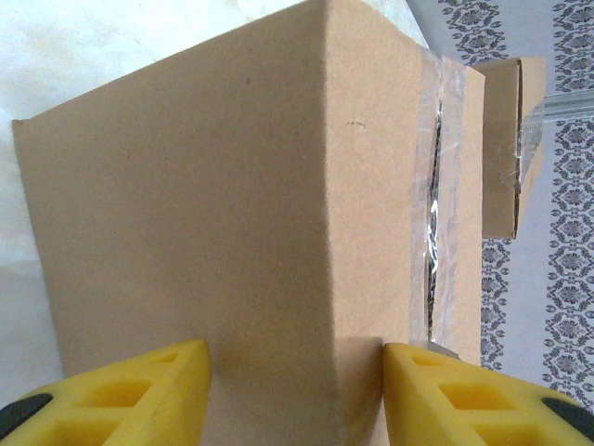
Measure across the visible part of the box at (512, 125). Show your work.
Actual size ≈ 12.0 cm
Opposite edges: (509, 59), (518, 225)
Apparent size = √((518 - 509)² + (225 - 59)²) = 166 px
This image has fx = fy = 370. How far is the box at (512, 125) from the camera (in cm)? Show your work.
Distance = focal length · actual size / apparent size = 370 · 12.0 / 166 = 26.7 cm
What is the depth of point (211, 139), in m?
0.084
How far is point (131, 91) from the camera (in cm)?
10.2
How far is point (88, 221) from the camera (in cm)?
13.1
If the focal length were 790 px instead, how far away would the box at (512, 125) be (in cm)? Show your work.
Distance = focal length · actual size / apparent size = 790 · 12.0 / 166 = 57.1 cm
